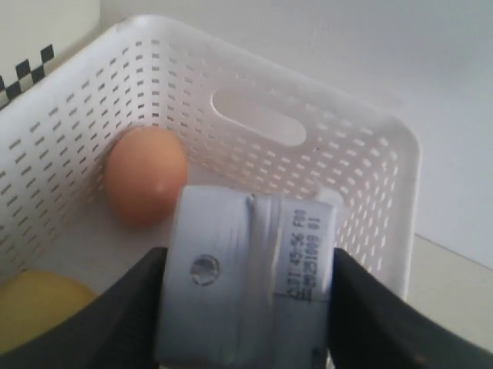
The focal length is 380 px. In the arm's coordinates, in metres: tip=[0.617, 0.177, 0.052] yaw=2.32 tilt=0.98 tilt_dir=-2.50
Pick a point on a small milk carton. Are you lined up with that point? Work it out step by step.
Small milk carton: at (232, 308)
Going straight down, the gripper lands at: (249, 275)
Gap right in the picture ≈ -0.009 m
Gap up in the picture ≈ -0.017 m
Picture right, in the arm's axes = (cos(yaw), sin(yaw)) = (cos(2.32), sin(2.32)) = (-0.681, 0.732)
Picture up, in the arm's axes = (-sin(yaw), cos(yaw)) = (-0.732, -0.681)
Move = gap right · picture right + gap up · picture up = -0.009 · (-0.681, 0.732) + (-0.017) · (-0.732, -0.681) = (0.019, 0.005) m
Goal = tip + move = (0.617, 0.177) + (0.019, 0.005) = (0.636, 0.182) m
Length of the move = √(0.019² + 0.005²) = 0.01965 m
Lined up (within 0.02 m)? 0.01965 < 0.02, so yes
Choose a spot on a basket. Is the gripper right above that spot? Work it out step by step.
Basket: at (254, 77)
Going straight down, the gripper lands at: (249, 275)
Gap right in the picture ≈ 0.003 m
Gap up in the picture ≈ 0.099 m
Picture right, in the arm's axes = (cos(yaw), sin(yaw)) = (cos(2.32), sin(2.32)) = (-0.681, 0.732)
Picture up, in the arm's axes = (-sin(yaw), cos(yaw)) = (-0.732, -0.681)
Move = gap right · picture right + gap up · picture up = 0.003 · (-0.681, 0.732) + 0.099 · (-0.732, -0.681) = (-0.075, -0.065) m
Goal = tip + move = (0.617, 0.177) + (-0.075, -0.065) = (0.542, 0.112) m
Length of the move = √((-0.075)² + (-0.065)²) = 0.099 m
Lined up (within 0.02 m)? 0.099 ≥ 0.02, so no
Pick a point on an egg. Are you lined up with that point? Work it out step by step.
Egg: at (145, 175)
Going straight down, the gripper lands at: (249, 275)
Gap right in the picture ≈ -0.043 m
Gap up in the picture ≈ 0.065 m
Picture right, in the arm's axes = (cos(yaw), sin(yaw)) = (cos(2.32), sin(2.32)) = (-0.681, 0.732)
Picture up, in the arm's axes = (-sin(yaw), cos(yaw)) = (-0.732, -0.681)
Move = gap right · picture right + gap up · picture up = -0.043 · (-0.681, 0.732) + 0.065 · (-0.732, -0.681) = (-0.018, -0.076) m
Goal = tip + move = (0.617, 0.177) + (-0.018, -0.076) = (0.599, 0.101) m
Length of the move = √((-0.018)² + (-0.076)²) = 0.078 m
Lined up (within 0.02 m)? 0.078 ≥ 0.02, so no
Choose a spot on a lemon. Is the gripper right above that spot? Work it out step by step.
Lemon: at (38, 308)
Going straight down, the gripper lands at: (249, 275)
Gap right in the picture ≈ -0.066 m
Gap up in the picture ≈ -0.007 m
Picture right, in the arm's axes = (cos(yaw), sin(yaw)) = (cos(2.32), sin(2.32)) = (-0.681, 0.732)
Picture up, in the arm's axes = (-sin(yaw), cos(yaw)) = (-0.732, -0.681)
Move = gap right · picture right + gap up · picture up = -0.066 · (-0.681, 0.732) + (-0.007) · (-0.732, -0.681) = (0.050, -0.044) m
Goal = tip + move = (0.617, 0.177) + (0.050, -0.044) = (0.667, 0.133) m
Length of the move = √(0.050² + (-0.044)²) = 0.067 m
Lined up (within 0.02 m)? 0.067 ≥ 0.02, so no
